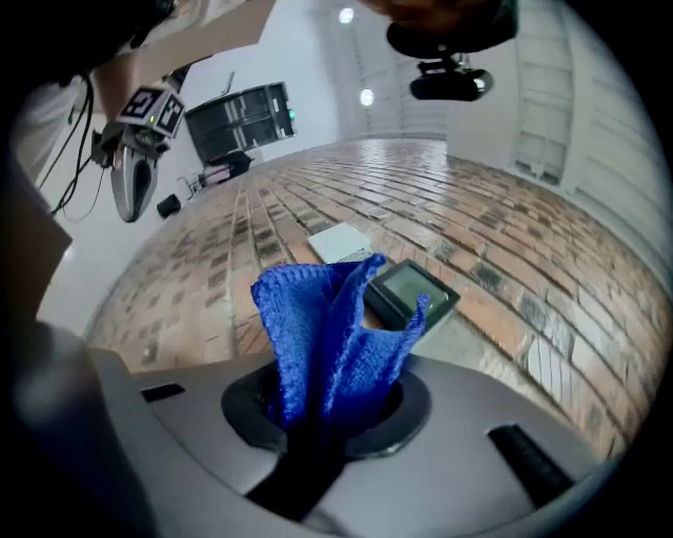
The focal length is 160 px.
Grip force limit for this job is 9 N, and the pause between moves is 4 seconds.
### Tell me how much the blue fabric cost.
Can't tell from the photo.

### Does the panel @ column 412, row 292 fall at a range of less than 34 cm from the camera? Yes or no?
Yes.

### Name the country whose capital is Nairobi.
Kenya

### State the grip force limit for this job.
The grip force limit is 9 N.

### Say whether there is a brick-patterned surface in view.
Yes, there is a brick-patterned surface in view.

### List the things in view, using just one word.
Cloth, bricks, gripper, lights, cables

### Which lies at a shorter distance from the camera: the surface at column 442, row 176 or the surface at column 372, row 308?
surface at column 372, row 308

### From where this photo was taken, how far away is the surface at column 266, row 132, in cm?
308.1

